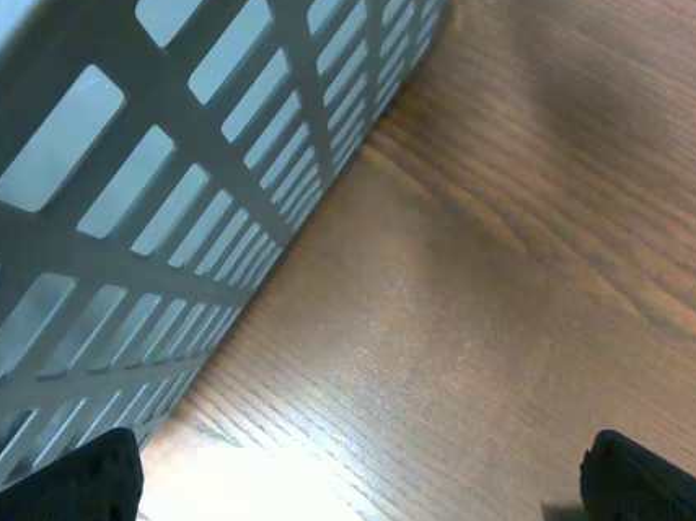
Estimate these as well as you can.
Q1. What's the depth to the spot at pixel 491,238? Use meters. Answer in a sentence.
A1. The distance between the lens and the spot at pixel 491,238 is 0.311 m.

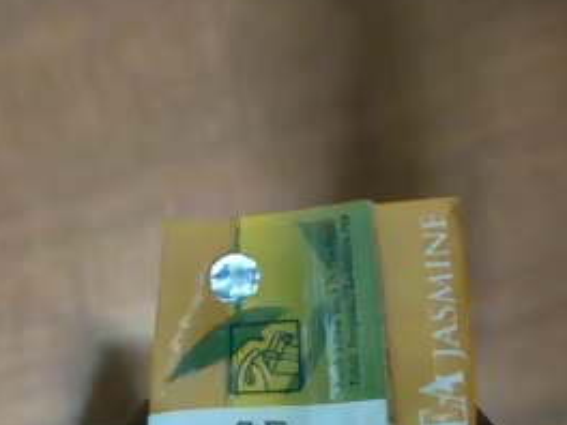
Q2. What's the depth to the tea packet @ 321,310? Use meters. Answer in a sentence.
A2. The distance between the lens and the tea packet @ 321,310 is 0.076 m.

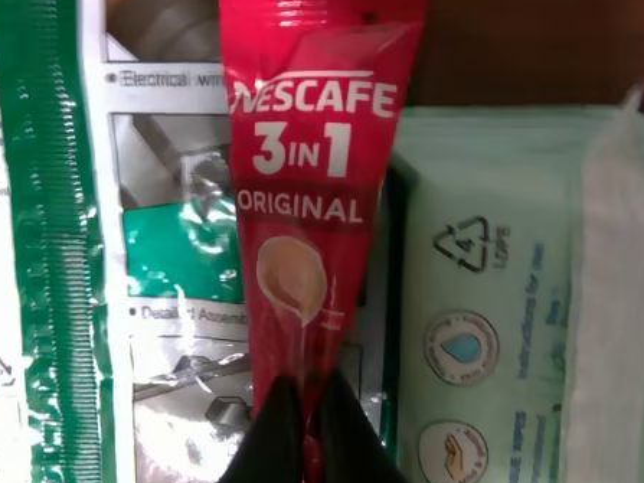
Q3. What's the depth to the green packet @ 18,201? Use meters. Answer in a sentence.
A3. The distance between the lens and the green packet @ 18,201 is 0.092 m.

